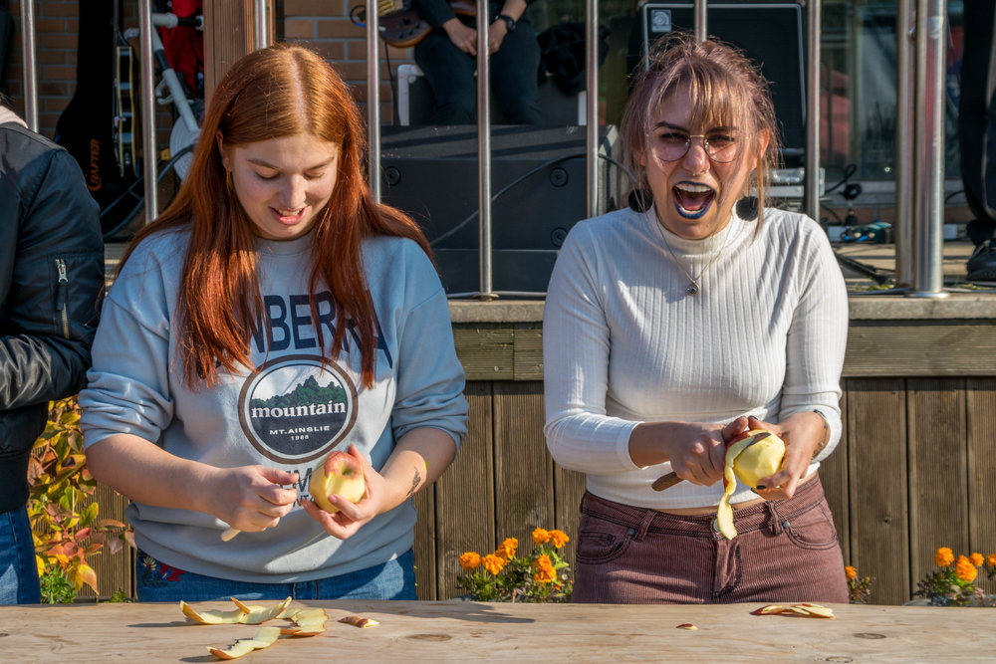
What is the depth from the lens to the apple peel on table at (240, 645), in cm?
115.9
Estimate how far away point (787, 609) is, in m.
1.278
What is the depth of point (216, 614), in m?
1.258
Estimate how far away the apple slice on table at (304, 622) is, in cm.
123.0
